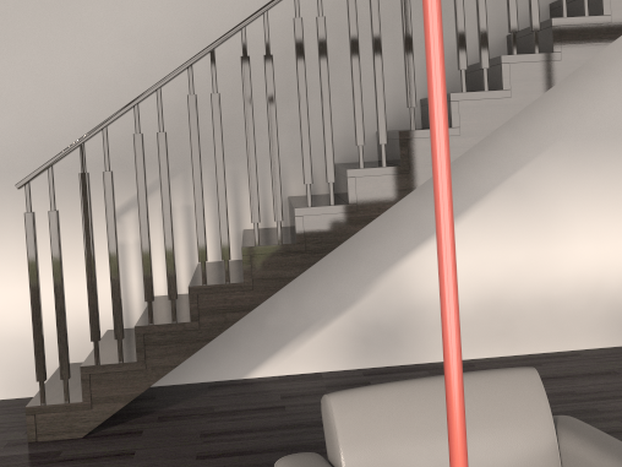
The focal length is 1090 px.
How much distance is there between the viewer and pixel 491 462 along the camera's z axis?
3.04 meters

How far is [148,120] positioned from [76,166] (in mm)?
490

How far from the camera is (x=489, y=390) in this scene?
10.2 ft

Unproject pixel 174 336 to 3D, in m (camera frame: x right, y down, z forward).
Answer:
(-0.68, 0.51, 5.49)

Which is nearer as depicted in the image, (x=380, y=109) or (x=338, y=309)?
(x=380, y=109)

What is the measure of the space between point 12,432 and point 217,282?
1310 mm

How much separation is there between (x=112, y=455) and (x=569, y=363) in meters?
2.69

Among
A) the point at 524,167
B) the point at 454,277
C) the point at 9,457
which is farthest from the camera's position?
the point at 524,167

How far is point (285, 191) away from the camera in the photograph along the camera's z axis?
645cm

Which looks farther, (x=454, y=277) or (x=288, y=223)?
(x=288, y=223)

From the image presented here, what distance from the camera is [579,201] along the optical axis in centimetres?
655

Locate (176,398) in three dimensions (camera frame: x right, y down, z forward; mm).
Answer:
(-741, 915, 6166)

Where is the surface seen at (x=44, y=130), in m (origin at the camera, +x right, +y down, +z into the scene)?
(-1.53, -0.60, 6.34)

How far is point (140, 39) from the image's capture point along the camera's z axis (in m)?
6.32

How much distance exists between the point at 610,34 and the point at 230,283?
2319 mm

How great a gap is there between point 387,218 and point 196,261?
116 centimetres

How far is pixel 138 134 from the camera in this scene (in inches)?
212

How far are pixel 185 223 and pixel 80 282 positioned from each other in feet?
2.27

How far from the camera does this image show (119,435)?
5497 mm

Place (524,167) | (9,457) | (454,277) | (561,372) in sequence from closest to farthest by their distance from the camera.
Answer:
1. (454,277)
2. (9,457)
3. (561,372)
4. (524,167)

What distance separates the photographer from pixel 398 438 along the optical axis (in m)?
3.00

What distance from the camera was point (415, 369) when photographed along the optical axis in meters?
6.44
